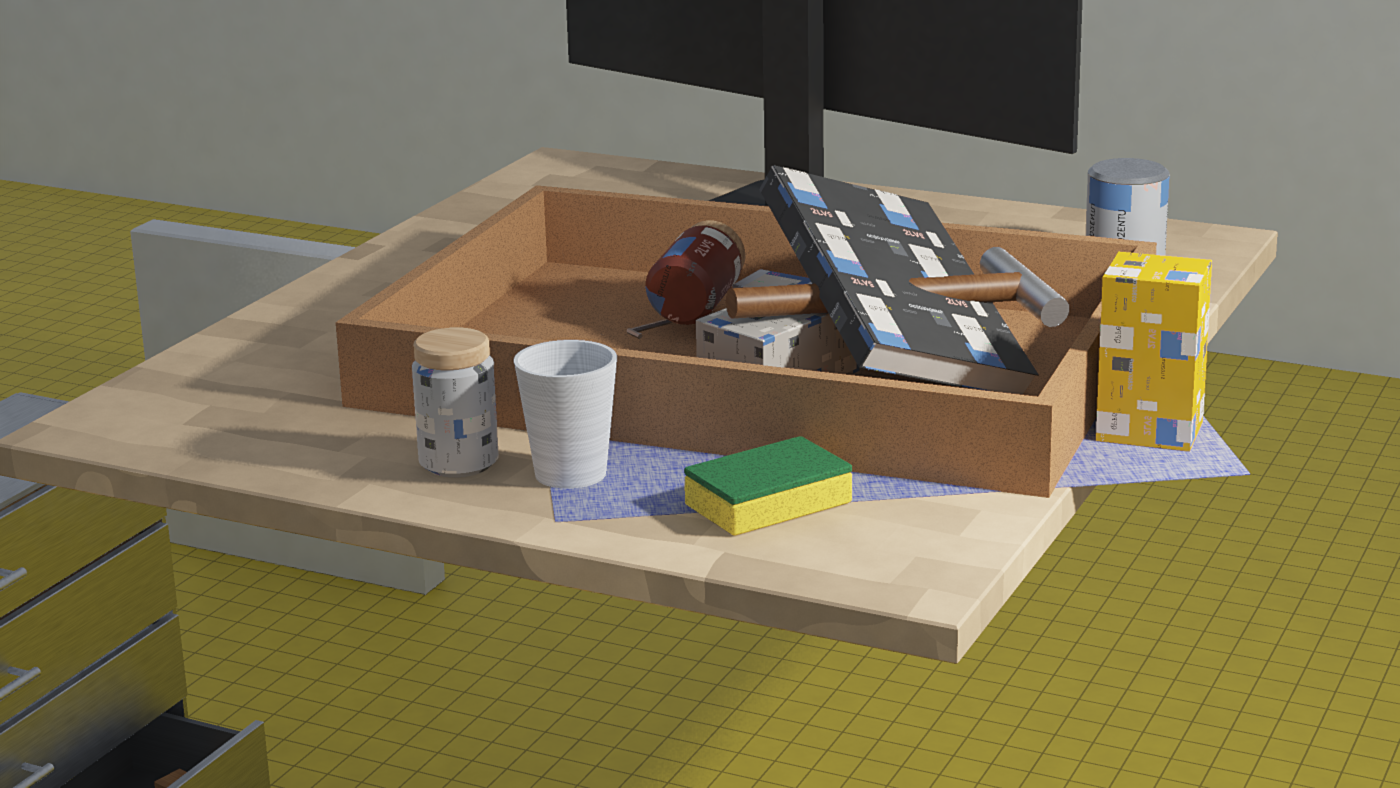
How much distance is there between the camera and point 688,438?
6.332ft

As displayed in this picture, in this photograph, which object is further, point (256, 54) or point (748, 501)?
point (256, 54)

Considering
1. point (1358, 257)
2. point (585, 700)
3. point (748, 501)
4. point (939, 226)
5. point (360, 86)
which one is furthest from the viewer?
point (360, 86)

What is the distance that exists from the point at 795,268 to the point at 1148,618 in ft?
5.29

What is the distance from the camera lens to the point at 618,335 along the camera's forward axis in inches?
85.55

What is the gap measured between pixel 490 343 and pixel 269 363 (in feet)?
0.89

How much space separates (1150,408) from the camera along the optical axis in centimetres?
190.6

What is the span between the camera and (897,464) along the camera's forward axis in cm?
187.2

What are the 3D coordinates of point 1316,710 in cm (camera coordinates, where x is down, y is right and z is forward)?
(44.5, 86.6, 343.2)

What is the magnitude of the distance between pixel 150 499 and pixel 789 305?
1.746 feet

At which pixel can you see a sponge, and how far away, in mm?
[768,485], 1791 mm

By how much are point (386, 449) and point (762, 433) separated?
30.3 centimetres

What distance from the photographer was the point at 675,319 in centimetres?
214.7

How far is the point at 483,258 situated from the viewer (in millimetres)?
2231

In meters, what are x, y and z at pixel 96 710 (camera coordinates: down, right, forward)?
(0.371, -0.708, 2.865)

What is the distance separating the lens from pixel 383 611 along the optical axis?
3.78 metres

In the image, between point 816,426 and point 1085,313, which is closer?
point 816,426

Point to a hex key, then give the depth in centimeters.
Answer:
[646,327], 218.2 centimeters

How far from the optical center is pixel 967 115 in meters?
2.30
